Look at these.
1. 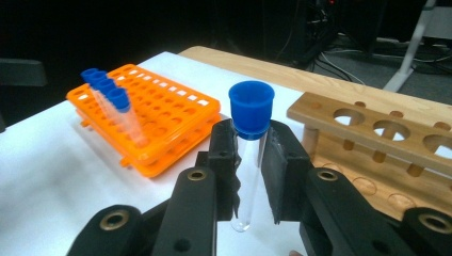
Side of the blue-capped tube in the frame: left.
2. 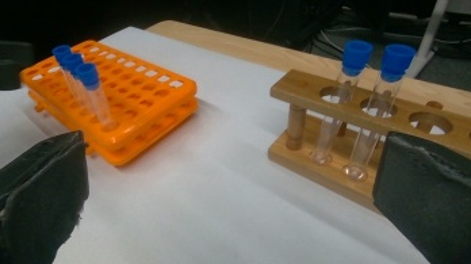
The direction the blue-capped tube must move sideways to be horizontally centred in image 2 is right.
